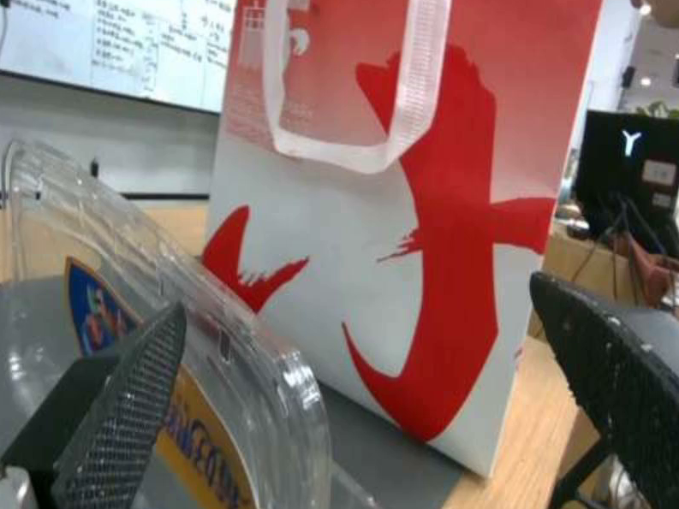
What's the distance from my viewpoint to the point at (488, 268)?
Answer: I'd say 28.3 centimeters.
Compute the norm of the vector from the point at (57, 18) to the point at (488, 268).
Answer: ~242.8 centimeters
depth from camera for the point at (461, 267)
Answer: Depth: 28.8 centimeters.
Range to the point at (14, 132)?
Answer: The point at (14, 132) sits about 218.8 centimeters away.
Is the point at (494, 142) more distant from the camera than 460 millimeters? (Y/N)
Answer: N
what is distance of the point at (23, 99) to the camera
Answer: Approximately 219.1 centimeters.
